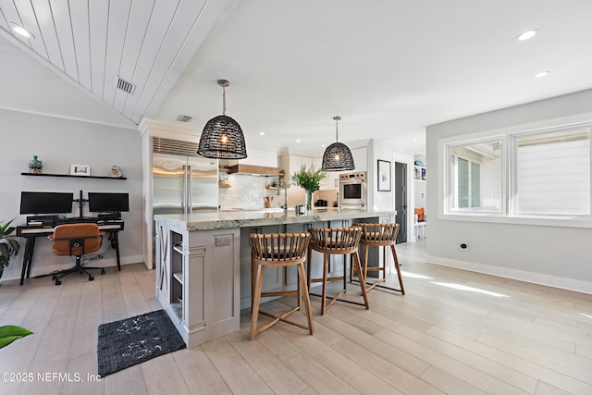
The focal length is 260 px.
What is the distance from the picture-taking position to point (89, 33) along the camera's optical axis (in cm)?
232

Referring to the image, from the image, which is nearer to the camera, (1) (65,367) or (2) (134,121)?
(1) (65,367)

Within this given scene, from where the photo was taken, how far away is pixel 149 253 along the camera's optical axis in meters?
4.29

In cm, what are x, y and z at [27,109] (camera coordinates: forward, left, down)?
(388, 403, -132)

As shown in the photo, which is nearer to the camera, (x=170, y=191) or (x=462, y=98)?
(x=462, y=98)

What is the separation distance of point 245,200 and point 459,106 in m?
4.68

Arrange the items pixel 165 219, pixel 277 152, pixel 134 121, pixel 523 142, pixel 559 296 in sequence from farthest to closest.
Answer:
pixel 277 152, pixel 134 121, pixel 523 142, pixel 559 296, pixel 165 219

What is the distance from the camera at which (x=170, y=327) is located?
90.6 inches

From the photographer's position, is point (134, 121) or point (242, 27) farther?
point (134, 121)

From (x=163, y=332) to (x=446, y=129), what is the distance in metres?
5.02

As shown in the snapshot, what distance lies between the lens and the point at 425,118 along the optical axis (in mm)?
4383

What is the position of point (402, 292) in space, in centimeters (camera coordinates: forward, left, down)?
(309, -128, 114)

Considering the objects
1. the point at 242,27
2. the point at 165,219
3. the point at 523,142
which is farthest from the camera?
the point at 523,142

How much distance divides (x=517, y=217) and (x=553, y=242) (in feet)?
1.61

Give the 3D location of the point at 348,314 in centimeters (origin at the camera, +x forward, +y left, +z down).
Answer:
(255, -52, 116)

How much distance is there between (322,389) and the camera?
61.5 inches

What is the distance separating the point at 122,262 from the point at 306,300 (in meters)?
3.94

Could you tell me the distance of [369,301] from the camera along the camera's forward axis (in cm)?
289

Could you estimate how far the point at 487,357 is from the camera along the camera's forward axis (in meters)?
1.88

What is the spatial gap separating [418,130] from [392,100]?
1.85m

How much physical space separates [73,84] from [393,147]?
623cm

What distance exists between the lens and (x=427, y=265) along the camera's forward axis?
14.9ft

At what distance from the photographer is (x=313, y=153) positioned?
7.23 metres
